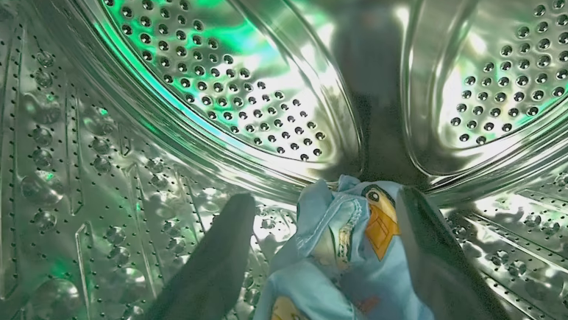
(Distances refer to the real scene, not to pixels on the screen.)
- Measure pixel (9, 225) to pixel (393, 284), straight line.
- Roughly 26.4 centimeters in a straight line.
- What depth does the camera see pixel (9, 225) at?
- Its depth is about 27.3 centimeters.
- What is the depth value of pixel (544, 276)?
- About 26.4 centimeters from the camera.
- Give the 3D distance separating pixel (544, 276) and pixel (199, 77).
- Around 36.4 centimeters, point to point.
- What's the camera's distance to pixel (40, 305)?
- Pixel (40, 305) sits about 26.7 centimeters away.
